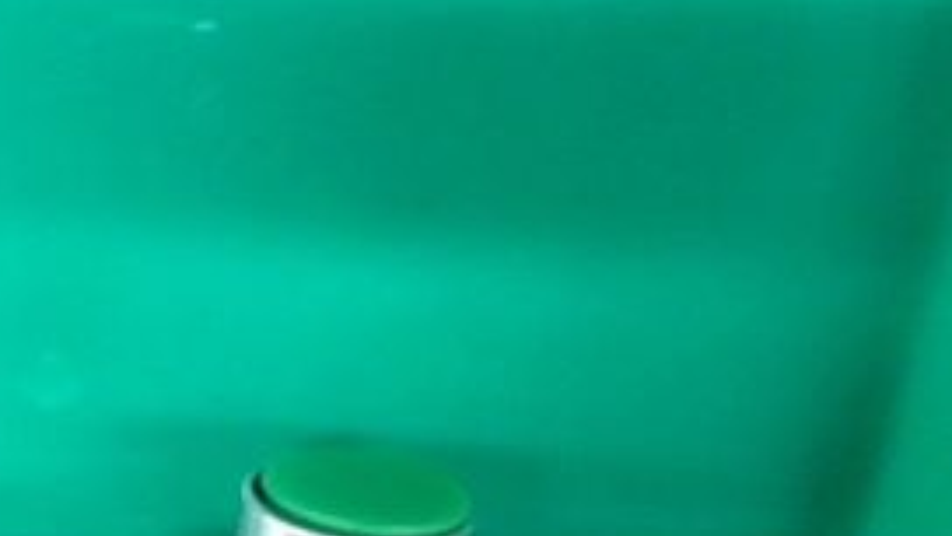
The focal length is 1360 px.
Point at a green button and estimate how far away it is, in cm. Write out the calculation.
Position in the image: (348, 492)
Endpoints: (264, 495), (467, 495)
Size in the image = 467 - 264 = 203 px
Actual size ≈ 2.4 cm
Depth = focal length * actual size / size in the image = 1360 * 2.4 / 203 = 16.1 cm
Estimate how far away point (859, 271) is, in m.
0.167
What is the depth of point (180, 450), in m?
0.174
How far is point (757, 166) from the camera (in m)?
0.163
